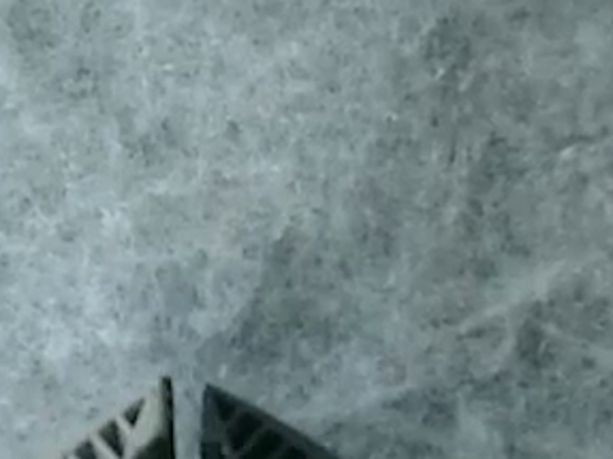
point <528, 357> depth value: 15 centimeters.
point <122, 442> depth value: 11 centimeters.
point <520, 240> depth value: 15 centimeters.
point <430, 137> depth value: 16 centimeters.
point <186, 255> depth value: 15 centimeters.
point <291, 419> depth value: 15 centimeters.
